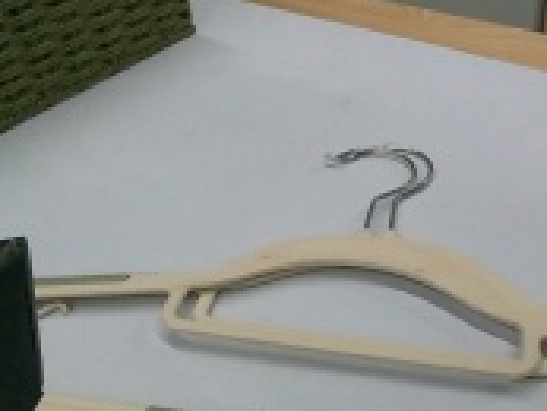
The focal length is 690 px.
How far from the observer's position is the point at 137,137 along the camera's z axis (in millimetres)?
433

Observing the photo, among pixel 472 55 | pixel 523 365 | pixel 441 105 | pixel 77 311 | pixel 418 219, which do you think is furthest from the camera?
pixel 472 55

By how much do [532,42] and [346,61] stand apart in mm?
154

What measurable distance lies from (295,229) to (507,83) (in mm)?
186

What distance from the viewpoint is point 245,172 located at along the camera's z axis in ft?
1.274

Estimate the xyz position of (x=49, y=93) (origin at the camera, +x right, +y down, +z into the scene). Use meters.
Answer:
(-0.152, -0.076, 0.471)

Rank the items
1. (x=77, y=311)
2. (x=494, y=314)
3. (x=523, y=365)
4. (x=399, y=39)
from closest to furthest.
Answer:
1. (x=523, y=365)
2. (x=494, y=314)
3. (x=77, y=311)
4. (x=399, y=39)

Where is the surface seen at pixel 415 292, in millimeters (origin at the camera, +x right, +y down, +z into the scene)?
(62, 38, 300)

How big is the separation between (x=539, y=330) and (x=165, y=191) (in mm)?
208

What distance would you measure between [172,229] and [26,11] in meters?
0.191

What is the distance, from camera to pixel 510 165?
36.5 centimetres

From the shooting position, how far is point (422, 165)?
37.5cm

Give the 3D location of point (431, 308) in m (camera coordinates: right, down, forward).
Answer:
(0.067, 0.044, 0.291)

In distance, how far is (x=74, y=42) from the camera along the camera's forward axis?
1.549ft

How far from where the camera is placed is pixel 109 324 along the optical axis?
30.5 cm

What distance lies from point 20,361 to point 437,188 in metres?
0.298

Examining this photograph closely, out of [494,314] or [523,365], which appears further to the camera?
[494,314]

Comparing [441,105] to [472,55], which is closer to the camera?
[441,105]

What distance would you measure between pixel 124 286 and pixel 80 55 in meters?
0.225

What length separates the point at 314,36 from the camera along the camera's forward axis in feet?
1.719

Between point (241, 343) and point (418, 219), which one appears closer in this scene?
point (241, 343)

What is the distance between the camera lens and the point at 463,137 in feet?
1.286

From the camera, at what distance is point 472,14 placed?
1590 mm
